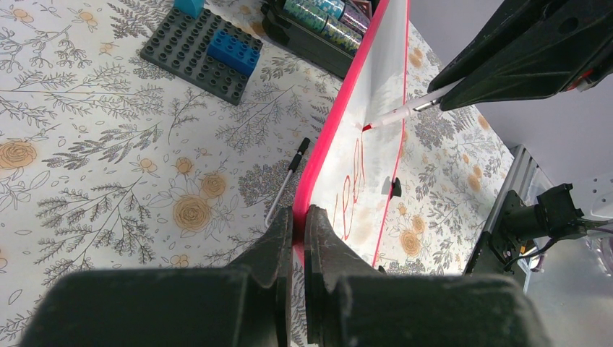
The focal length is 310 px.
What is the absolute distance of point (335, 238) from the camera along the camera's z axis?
0.101m

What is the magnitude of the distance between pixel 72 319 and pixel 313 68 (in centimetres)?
52.8

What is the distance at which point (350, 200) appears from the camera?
0.229 metres

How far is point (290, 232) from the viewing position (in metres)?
0.107

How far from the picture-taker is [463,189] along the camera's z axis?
2.013 ft

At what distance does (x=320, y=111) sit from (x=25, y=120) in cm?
35.3

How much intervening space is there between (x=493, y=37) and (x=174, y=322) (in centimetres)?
23.2

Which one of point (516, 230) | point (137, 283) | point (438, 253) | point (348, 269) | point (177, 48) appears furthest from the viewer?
point (516, 230)

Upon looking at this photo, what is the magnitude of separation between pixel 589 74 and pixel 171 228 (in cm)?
36.2

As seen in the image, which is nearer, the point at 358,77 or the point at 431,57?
the point at 358,77

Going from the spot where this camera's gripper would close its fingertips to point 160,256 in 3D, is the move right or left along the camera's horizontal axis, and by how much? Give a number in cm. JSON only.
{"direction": "left", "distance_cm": 14.2}

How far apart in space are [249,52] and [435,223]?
0.405 m

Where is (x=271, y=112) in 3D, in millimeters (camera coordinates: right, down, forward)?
(-52, -91, 440)

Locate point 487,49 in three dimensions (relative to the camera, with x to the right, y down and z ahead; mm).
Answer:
(117, -83, 200)

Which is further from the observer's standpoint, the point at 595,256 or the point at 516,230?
the point at 595,256

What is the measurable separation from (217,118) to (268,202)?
0.409ft

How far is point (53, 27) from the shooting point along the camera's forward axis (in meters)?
0.334

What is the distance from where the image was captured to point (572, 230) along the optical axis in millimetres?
523

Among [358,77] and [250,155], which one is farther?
[250,155]

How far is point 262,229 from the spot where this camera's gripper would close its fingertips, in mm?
227

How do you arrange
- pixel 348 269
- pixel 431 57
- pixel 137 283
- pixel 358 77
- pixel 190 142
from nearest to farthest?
pixel 137 283, pixel 348 269, pixel 358 77, pixel 190 142, pixel 431 57

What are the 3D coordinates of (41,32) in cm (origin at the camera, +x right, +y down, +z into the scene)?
(-28.2, -15.3, 32.5)

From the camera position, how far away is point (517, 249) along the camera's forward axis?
2.008 feet

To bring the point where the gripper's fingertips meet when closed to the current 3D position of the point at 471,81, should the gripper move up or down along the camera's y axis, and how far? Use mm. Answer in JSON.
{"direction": "up", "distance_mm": 81}

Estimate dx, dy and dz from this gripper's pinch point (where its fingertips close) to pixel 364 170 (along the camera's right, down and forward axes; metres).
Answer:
(0.049, -0.024, 0.106)

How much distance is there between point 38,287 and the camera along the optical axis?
0.250m

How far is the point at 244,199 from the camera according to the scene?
1.210 ft
